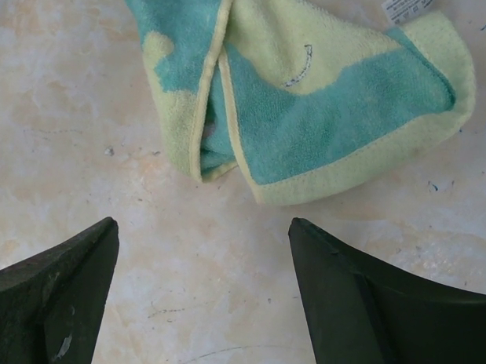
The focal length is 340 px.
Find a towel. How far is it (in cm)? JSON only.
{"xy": [304, 97], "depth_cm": 19.5}
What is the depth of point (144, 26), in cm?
20.8
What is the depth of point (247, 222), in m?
0.229
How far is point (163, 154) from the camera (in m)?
0.252
